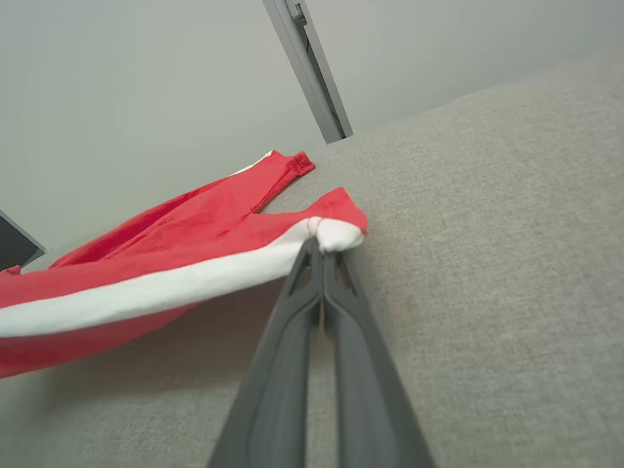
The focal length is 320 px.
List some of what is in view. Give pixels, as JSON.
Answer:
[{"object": "garment", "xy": [197, 221]}]

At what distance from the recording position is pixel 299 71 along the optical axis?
1.950ft

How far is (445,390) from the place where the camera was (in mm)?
124

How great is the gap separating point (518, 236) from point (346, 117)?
53.4cm

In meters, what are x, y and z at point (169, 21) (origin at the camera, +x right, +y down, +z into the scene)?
(-0.255, -0.382, 0.563)

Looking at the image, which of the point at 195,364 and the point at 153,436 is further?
the point at 195,364

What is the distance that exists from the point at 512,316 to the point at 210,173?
2.390 feet

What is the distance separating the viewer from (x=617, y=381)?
0.10 meters

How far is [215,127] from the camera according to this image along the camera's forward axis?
68.5 centimetres

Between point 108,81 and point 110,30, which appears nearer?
point 110,30

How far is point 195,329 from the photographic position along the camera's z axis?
0.21 m

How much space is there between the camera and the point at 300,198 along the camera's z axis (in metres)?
0.29

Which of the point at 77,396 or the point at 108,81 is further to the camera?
the point at 108,81

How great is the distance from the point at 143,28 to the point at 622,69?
27.69 inches

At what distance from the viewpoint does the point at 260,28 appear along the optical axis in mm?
556

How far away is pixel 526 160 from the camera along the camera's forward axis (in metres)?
0.20

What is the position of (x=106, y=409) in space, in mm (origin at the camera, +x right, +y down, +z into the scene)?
(-126, 107, 195)

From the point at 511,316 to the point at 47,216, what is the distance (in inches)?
45.64
